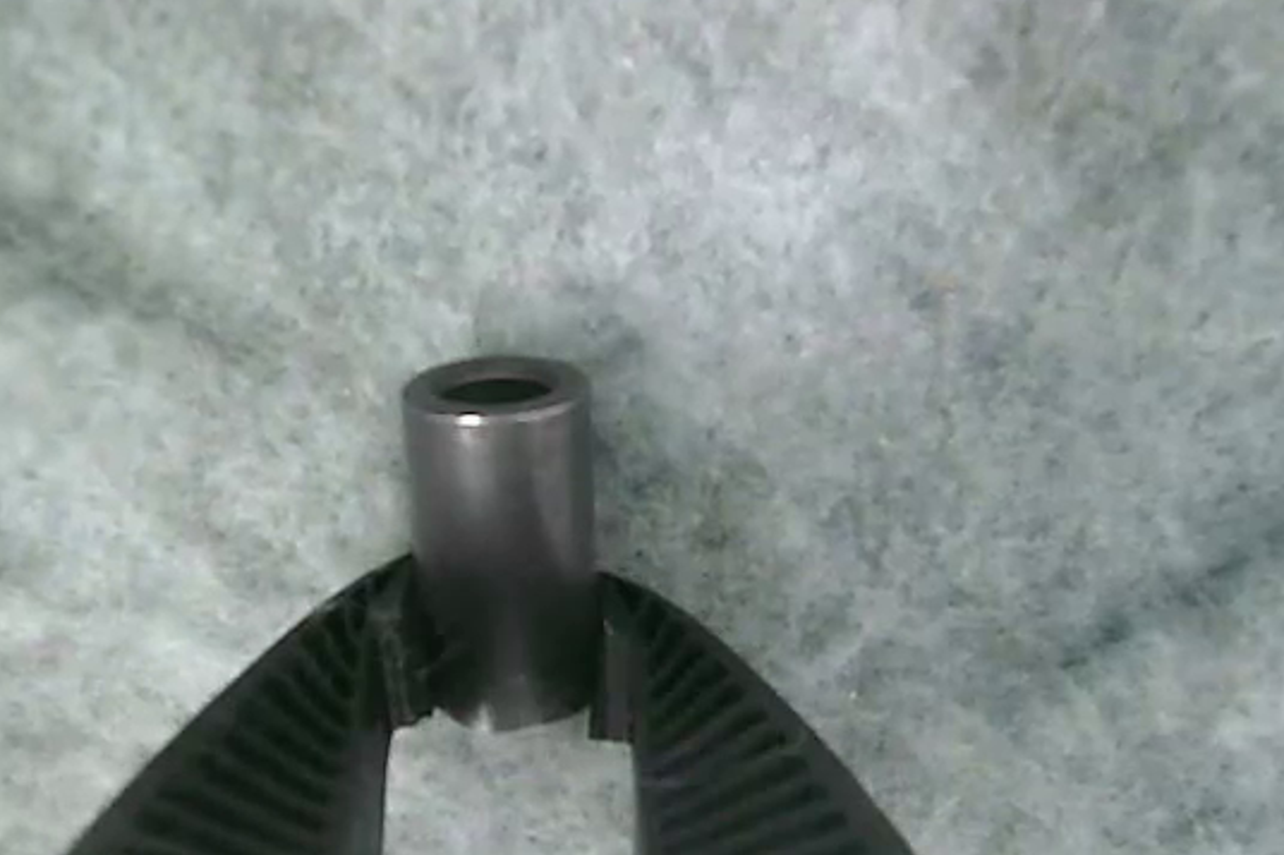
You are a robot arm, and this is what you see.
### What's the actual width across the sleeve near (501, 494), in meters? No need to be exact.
roughly 0.02 m

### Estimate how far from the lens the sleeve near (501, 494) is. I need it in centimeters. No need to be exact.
Close to 10 cm.

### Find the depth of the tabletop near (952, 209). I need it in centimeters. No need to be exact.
Depth: 12 cm.

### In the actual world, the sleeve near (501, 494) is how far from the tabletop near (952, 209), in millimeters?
57 mm or so.

